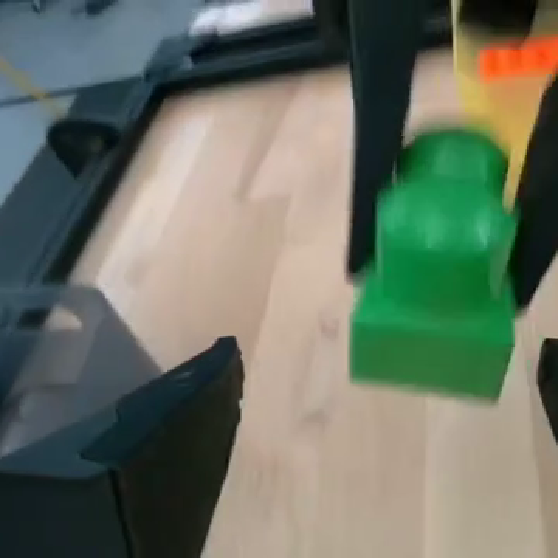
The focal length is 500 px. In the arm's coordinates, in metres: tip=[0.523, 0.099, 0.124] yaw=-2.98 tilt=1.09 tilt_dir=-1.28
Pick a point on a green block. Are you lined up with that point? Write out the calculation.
Green block: pixel (431, 323)
Where the gripper would land if it went straight down: (391, 371)
Gap right in the image ≈ 0.011 m
Gap up in the image ≈ -0.002 m
Image right, in the arm's axes = (cos(yaw), sin(yaw)) = (cos(-2.98), sin(-2.98)) = (-0.987, -0.161)
Image up, in the arm's axes = (-sin(yaw), cos(yaw)) = (0.161, -0.987)
Move = gap right · image right + gap up · image up = 0.011 · (-0.987, -0.161) + (-0.002) · (0.161, -0.987) = (-0.011, 0.000) m
New position = tip + move = (0.523, 0.099) + (-0.011, 0.000) = (0.512, 0.099) m
Length of the move = √((-0.011)² + 0.000²) = 0.011 m
Lined up (within 0.02 m)? 0.011 < 0.02, so yes
